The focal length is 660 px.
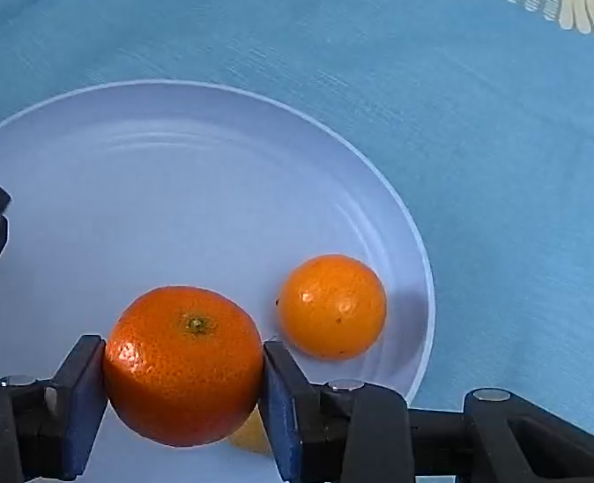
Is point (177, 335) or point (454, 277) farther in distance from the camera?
point (454, 277)

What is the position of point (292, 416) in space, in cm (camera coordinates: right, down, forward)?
(0.0, 2.8, 10.2)

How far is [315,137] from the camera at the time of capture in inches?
11.00

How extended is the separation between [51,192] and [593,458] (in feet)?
0.75

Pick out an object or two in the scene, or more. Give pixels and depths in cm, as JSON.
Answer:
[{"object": "green stem scar", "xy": [197, 326], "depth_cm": 12.4}]

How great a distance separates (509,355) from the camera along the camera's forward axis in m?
0.25

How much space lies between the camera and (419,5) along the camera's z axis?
0.39 m

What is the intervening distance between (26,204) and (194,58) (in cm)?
12.9

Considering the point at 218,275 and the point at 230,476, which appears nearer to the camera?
the point at 230,476

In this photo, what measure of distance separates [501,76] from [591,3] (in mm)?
148

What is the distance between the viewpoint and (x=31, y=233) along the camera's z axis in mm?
240

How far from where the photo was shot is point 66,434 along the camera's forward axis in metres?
0.09

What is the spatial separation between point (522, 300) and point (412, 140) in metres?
0.10

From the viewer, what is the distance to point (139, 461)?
198 millimetres

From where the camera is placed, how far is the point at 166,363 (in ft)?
0.39

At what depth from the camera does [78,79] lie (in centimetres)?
30.6

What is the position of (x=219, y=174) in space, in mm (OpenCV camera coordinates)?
(-32, -28, 274)

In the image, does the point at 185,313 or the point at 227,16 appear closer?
the point at 185,313
